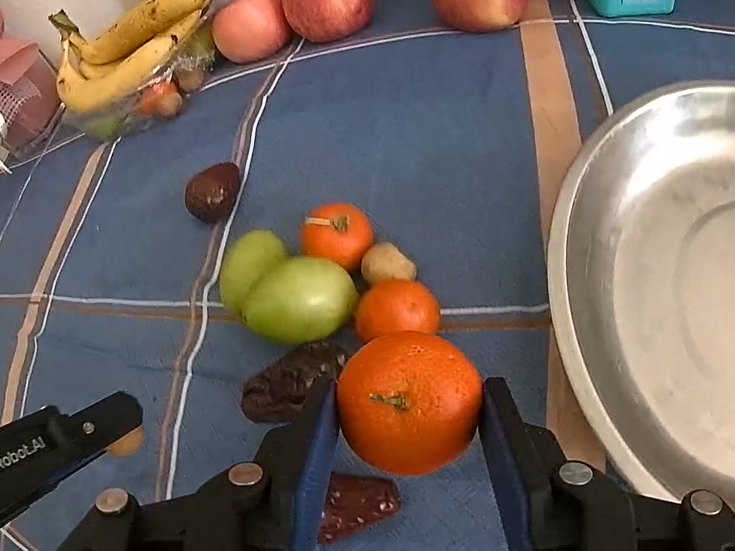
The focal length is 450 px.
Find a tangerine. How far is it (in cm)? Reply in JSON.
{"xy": [408, 391], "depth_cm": 10.6}
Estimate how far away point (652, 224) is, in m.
0.190
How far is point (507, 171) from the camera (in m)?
0.222
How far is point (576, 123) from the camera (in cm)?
22.0
